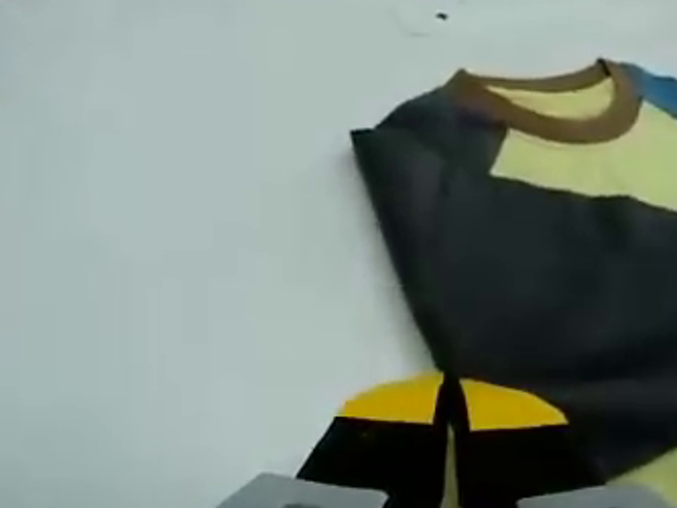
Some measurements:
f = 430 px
The camera's distance to the brown collar at <549, 100> is greater than its distance to the shirt at <667, 372> by 9.2 centimeters.
Between point <423, 222> and the shirt at <667, 372>, the distance is 11.8 centimeters.
Looking at point <675, 269> and point <403, 431>, what sits nearer the lens is point <403, 431>.
The camera sees point <438, 165> at a depth of 18.8 centimeters.
From where the picture was taken, point <167, 439> is about 13.6 centimeters away.
